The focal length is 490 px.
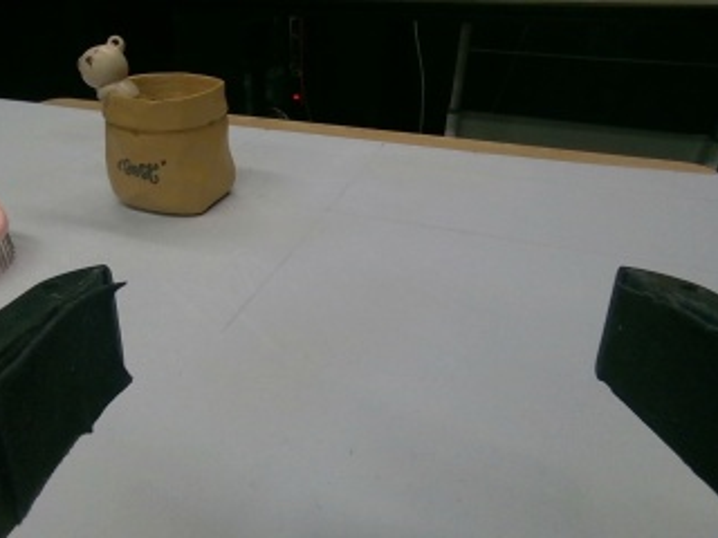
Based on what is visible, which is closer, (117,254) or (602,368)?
(602,368)

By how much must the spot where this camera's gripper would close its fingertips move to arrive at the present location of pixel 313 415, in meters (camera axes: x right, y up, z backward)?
(-0.017, -0.049, -0.070)

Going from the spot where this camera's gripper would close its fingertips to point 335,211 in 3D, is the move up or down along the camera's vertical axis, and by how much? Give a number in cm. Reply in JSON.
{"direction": "up", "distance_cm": 4.5}

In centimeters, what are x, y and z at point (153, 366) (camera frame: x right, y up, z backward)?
(-8.7, -4.1, -19.9)

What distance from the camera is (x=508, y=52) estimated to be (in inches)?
62.35

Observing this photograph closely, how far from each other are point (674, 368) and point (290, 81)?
2.12m

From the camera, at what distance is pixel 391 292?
0.823 feet

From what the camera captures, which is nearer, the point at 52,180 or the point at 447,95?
the point at 52,180

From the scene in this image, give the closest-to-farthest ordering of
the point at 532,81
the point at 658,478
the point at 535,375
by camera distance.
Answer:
the point at 658,478 → the point at 535,375 → the point at 532,81

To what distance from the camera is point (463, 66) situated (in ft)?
5.24

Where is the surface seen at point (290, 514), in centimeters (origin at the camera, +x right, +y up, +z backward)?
(-2.1, -7.6, -15.0)

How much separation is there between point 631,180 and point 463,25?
4.432 ft

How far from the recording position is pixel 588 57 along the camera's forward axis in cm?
154.5

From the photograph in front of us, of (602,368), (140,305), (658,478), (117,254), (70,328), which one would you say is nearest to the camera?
(70,328)

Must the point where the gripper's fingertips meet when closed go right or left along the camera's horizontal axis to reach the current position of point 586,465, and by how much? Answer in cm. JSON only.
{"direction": "right", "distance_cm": 7.7}

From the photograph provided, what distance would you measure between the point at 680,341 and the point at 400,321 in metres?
0.16

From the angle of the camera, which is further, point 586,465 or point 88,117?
point 88,117

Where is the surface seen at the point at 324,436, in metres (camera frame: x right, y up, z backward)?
(-0.013, -0.060, -0.175)

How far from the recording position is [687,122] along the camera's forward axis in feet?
5.01

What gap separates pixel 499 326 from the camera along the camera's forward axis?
0.761 feet

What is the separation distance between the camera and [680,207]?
34.4cm

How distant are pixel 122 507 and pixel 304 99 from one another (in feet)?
6.64

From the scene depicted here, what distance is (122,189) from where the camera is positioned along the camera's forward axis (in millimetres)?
312

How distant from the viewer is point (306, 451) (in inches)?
6.66

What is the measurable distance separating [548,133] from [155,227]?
1633 mm

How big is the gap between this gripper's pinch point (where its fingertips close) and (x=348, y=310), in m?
0.13
